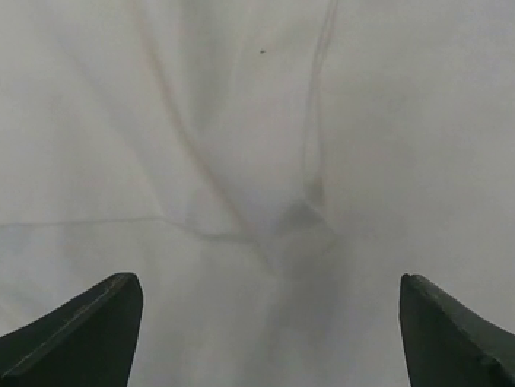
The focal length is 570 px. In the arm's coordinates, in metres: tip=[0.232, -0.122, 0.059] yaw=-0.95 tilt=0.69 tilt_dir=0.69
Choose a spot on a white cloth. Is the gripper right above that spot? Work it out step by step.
White cloth: pixel (272, 76)
Going straight down, the gripper lands at: (282, 239)
Offset right in the image ≈ -0.003 m
Offset up in the image ≈ 0.055 m
Image right, in the arm's axes = (cos(yaw), sin(yaw)) = (cos(-0.95), sin(-0.95)) = (0.582, -0.813)
Image up, in the arm's axes = (-sin(yaw), cos(yaw)) = (0.813, 0.582)
Move = offset right * image right + offset up * image up = -0.003 * (0.582, -0.813) + 0.055 * (0.813, 0.582) = (0.043, 0.034) m
New position = tip + move = (0.232, -0.122) + (0.043, 0.034) = (0.275, -0.088) m
Length of the move = sqrt(0.043^2 + 0.034^2) = 0.055 m
Lined up (within 0.02 m)? 0.055 >= 0.02, so no
